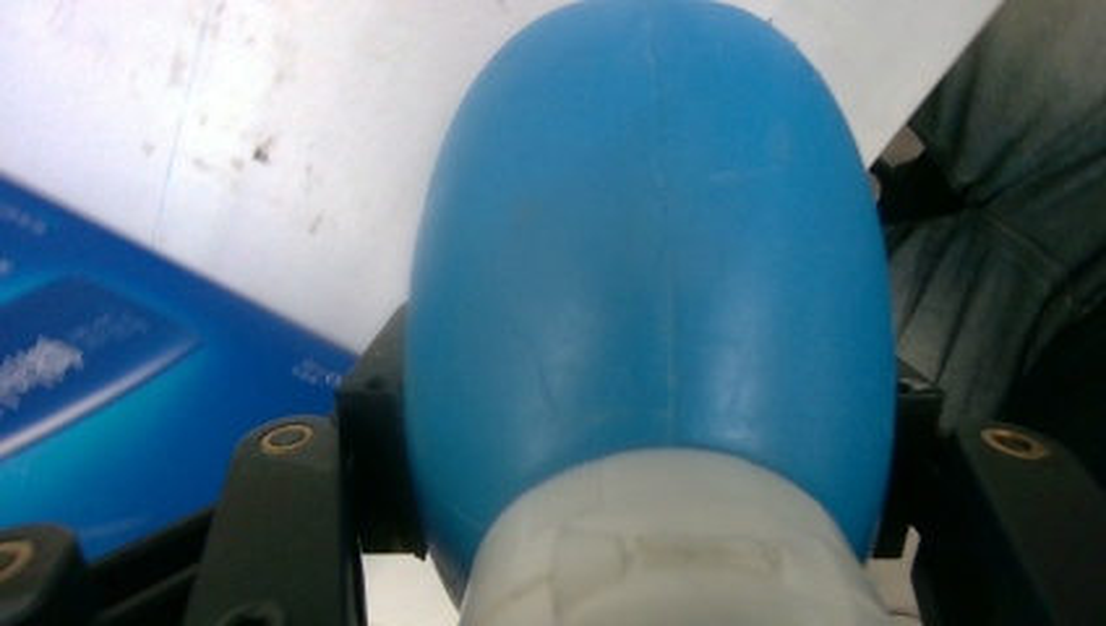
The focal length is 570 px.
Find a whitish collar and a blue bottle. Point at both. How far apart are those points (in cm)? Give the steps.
Whitish collar: pixel (666, 562), depth ≈ 4.7 cm
Blue bottle: pixel (653, 262), depth ≈ 6.5 cm
Offset across the image ≈ 2.7 cm
Depth offset = 6.5 - 4.7 = 1.8 cm
Distance = √(offset across the image² + depth offset²) = √(2.7² + 1.8²) = 3.2 cm
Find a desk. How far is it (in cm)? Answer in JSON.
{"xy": [262, 131], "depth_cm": 27.5}
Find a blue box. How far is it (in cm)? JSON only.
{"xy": [118, 379], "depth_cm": 23.2}
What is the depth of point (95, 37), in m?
0.26
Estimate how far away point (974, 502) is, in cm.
6.4
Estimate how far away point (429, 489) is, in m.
0.07
